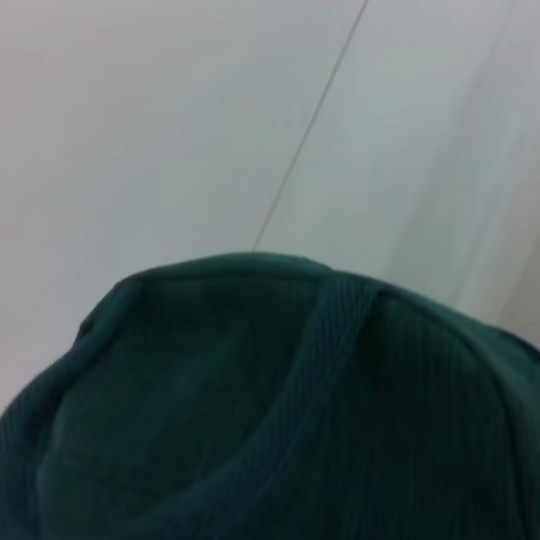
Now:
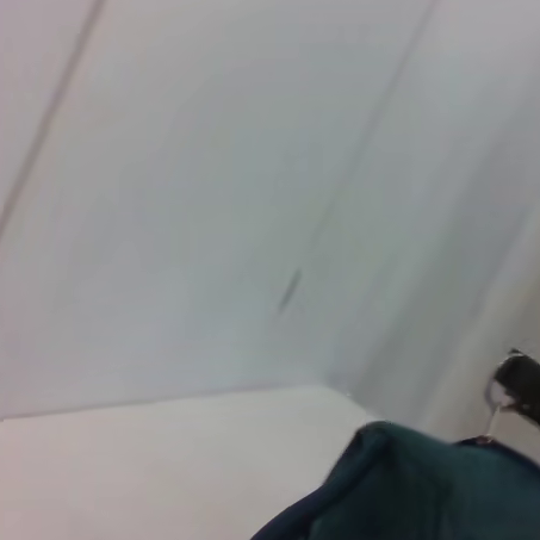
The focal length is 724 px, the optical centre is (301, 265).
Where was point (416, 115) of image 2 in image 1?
[345, 141]
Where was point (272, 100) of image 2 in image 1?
[188, 95]
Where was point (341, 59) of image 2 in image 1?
[262, 63]
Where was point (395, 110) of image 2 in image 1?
[322, 132]
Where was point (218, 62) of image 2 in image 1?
[126, 39]
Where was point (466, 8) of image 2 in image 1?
[390, 35]
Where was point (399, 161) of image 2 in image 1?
[331, 190]
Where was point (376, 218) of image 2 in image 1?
[309, 251]
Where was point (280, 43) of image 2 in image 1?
[195, 32]
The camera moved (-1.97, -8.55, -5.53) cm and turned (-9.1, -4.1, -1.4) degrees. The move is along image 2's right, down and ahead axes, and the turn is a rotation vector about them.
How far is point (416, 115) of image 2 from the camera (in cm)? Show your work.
Same point in image 1: (345, 141)
Lens distortion: small
With the camera's turn undone = (345, 141) rotated by (9.1, 4.1, 1.4) degrees = (405, 19)
Disparity in y = 19 - 115 = -96 px
Pixels from centre = 19 - 265 = -246 px
Depth = (focal length * move down - pixels from centre * move ahead) / disparity = (724 * (-8.55) - (-246) * (-5.53)) / (-96) = (-6190.2 - 1360.38) / (-96) = -7550.58 / (-96) = 78.7 cm
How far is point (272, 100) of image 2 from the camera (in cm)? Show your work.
Same point in image 1: (188, 95)
Lens distortion: small
With the camera's turn undone = (188, 95) rotated by (9.1, 4.1, 1.4) degrees = (242, -32)
Disparity in y = -32 - 100 = -132 px
Pixels from centre = -32 - 265 = -297 px
Depth = (focal length * move down - pixels from centre * move ahead) / disparity = (724 * (-8.55) - (-297) * (-5.53)) / (-132) = (-6190.2 - 1642.41) / (-132) = -7832.61 / (-132) = 59.3 cm
